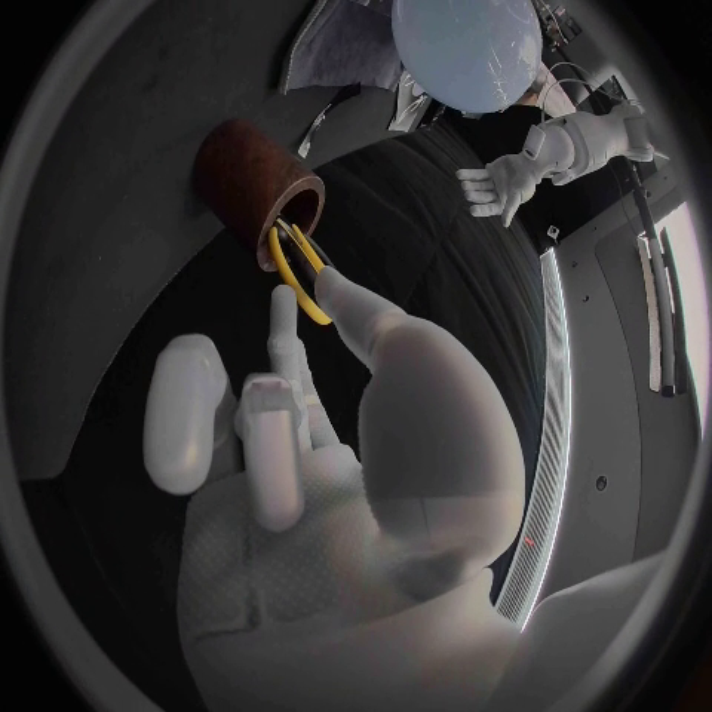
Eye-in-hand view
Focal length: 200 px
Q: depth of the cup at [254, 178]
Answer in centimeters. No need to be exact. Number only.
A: 12
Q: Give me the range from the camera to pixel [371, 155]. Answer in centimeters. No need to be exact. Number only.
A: 85
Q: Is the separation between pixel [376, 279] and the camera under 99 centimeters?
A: Yes.
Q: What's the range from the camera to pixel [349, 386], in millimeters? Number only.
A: 537
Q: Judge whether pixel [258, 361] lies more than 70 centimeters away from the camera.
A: No.
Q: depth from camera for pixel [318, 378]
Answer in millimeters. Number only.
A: 509
